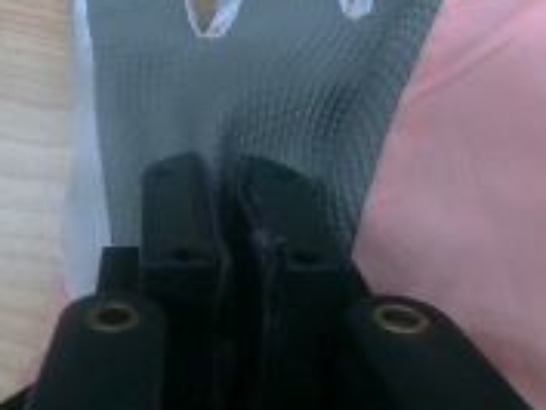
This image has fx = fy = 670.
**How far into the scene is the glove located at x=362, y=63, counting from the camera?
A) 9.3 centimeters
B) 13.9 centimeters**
B) 13.9 centimeters

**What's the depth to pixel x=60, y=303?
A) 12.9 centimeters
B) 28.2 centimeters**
A) 12.9 centimeters

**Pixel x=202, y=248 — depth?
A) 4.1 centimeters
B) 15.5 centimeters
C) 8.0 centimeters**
C) 8.0 centimeters

